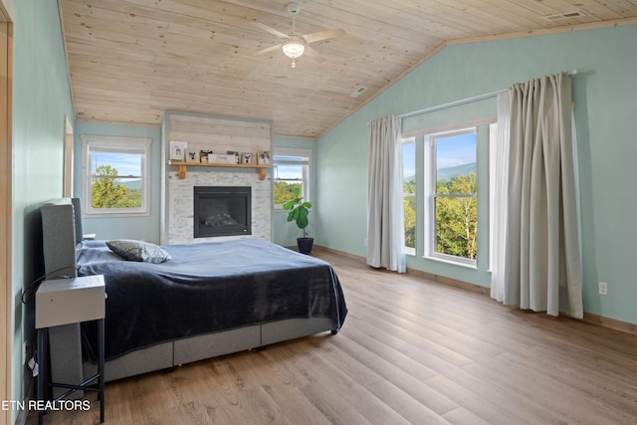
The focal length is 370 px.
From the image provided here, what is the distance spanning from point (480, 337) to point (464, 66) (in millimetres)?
3261

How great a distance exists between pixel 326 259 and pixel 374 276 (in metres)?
1.48

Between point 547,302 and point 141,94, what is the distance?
18.4ft

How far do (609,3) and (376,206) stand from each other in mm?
3567

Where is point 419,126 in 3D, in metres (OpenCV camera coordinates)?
(1.45, -1.23, 5.29)

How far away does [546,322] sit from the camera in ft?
11.3

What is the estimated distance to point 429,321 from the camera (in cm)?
347

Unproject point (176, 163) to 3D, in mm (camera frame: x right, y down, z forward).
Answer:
(-2198, -756, 5711)

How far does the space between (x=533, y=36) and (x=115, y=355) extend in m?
4.70

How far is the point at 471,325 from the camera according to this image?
337cm

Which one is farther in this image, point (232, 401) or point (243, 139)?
point (243, 139)

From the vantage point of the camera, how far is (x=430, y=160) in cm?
521

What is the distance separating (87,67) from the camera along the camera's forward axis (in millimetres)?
4480

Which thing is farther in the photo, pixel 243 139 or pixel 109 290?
pixel 243 139

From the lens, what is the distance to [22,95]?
1.84m

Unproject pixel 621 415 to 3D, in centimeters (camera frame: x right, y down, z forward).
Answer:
(163, 109, 198)

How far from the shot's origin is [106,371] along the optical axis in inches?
88.7

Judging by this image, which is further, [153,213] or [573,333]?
[153,213]

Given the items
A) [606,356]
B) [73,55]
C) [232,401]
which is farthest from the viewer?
[73,55]

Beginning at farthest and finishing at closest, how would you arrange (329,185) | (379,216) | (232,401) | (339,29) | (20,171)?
(329,185) → (379,216) → (339,29) → (232,401) → (20,171)

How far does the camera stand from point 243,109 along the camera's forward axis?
20.1ft

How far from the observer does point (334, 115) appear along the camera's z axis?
6.82 metres

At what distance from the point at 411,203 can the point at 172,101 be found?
3.91m
